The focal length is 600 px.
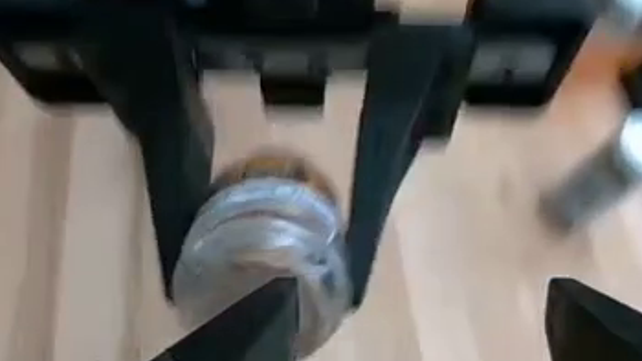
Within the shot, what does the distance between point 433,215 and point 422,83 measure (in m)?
0.324

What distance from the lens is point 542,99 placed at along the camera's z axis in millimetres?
196

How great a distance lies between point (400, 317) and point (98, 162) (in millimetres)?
238

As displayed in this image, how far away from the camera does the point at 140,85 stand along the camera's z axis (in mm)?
165

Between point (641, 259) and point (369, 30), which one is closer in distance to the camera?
point (369, 30)

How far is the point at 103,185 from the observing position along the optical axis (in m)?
0.413

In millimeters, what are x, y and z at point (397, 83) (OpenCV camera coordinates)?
(21, -27, 162)

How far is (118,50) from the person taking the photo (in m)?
0.165

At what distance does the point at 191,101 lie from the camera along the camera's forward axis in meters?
0.176

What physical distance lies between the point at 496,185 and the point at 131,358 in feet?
1.055

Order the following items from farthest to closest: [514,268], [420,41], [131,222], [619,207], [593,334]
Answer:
[619,207]
[514,268]
[131,222]
[420,41]
[593,334]

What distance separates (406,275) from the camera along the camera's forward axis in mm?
440

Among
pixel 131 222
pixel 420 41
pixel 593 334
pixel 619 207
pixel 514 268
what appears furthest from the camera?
pixel 619 207

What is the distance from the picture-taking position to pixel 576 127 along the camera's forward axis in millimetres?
577

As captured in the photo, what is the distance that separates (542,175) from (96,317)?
1.267 ft

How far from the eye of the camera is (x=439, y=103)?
0.179 meters

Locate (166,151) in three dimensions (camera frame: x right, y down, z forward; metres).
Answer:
(-0.041, -0.008, 0.161)

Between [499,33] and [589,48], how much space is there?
465mm

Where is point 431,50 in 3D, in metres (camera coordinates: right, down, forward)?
(0.030, -0.035, 0.160)

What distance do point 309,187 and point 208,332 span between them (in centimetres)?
7.4

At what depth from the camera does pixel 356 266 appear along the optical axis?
151 millimetres

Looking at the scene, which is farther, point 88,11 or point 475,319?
point 475,319

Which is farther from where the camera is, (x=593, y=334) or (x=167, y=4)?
(x=167, y=4)
